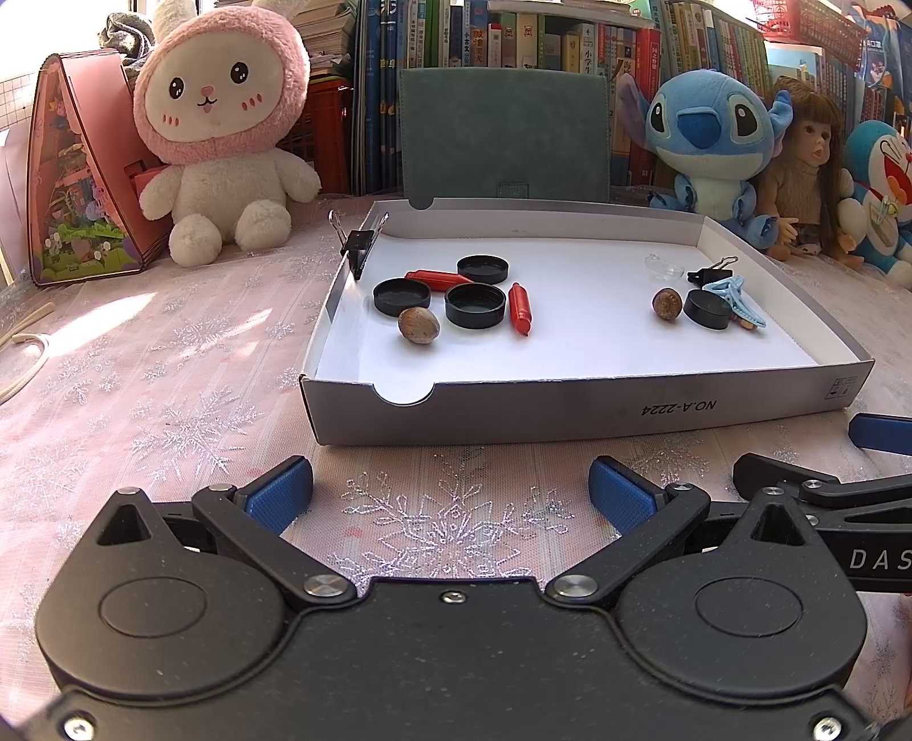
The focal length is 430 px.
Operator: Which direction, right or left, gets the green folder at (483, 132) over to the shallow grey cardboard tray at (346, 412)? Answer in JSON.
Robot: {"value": "left"}
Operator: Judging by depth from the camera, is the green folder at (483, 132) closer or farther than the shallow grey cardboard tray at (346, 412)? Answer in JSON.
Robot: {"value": "farther"}
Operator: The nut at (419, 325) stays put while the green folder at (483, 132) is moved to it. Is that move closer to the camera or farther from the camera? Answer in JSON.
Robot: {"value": "closer"}
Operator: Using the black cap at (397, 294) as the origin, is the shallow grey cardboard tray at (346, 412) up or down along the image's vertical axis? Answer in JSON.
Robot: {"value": "down"}
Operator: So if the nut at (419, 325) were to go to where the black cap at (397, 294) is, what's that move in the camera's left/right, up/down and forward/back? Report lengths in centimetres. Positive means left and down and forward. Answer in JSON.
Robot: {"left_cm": 1.7, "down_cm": -2.2, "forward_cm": 4.4}
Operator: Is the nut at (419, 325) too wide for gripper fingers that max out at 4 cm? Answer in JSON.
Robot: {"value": false}
